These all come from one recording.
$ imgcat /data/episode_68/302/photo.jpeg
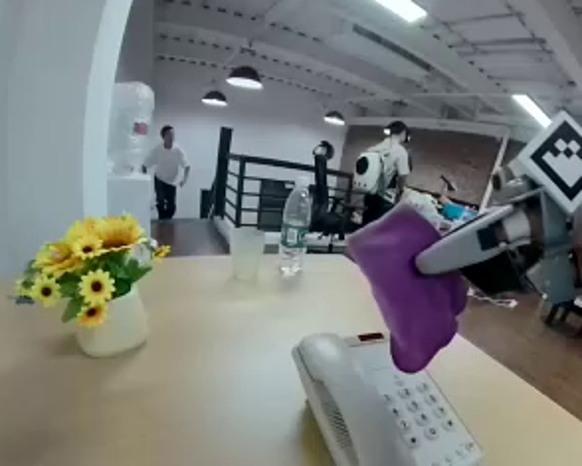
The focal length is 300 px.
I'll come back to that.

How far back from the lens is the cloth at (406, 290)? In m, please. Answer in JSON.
{"value_m": 0.24}

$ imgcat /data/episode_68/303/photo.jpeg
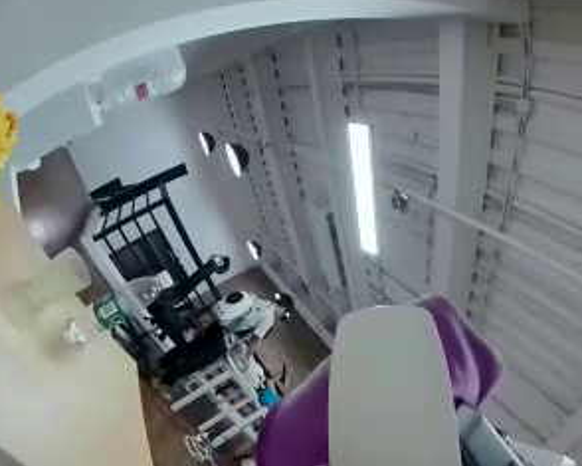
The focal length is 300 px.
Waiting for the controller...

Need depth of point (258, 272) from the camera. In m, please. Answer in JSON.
{"value_m": 6.38}

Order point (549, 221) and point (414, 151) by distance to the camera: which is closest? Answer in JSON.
{"value": "point (549, 221)"}

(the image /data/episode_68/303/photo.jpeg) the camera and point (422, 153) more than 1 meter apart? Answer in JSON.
{"value": true}

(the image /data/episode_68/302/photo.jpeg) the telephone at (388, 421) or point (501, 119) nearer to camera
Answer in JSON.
{"value": "telephone at (388, 421)"}

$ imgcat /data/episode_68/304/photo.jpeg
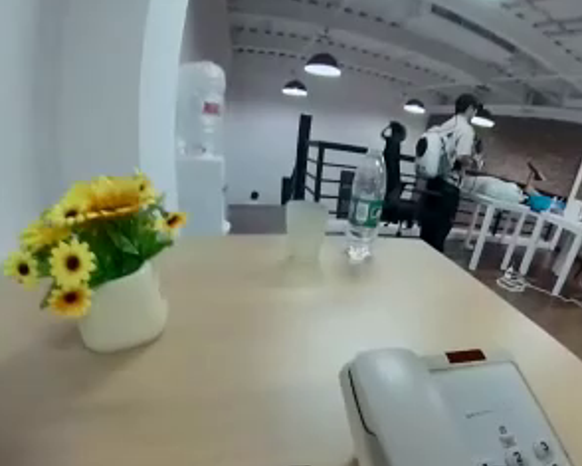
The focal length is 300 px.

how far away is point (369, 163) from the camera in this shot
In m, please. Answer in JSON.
{"value_m": 0.58}

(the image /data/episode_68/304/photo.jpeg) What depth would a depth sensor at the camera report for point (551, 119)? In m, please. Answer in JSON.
{"value_m": 4.11}

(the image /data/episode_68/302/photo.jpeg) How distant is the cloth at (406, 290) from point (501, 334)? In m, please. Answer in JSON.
{"value_m": 2.79}

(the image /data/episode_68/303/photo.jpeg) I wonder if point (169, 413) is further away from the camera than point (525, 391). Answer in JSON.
{"value": true}

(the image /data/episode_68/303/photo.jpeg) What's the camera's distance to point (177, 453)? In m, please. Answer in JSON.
{"value_m": 2.20}

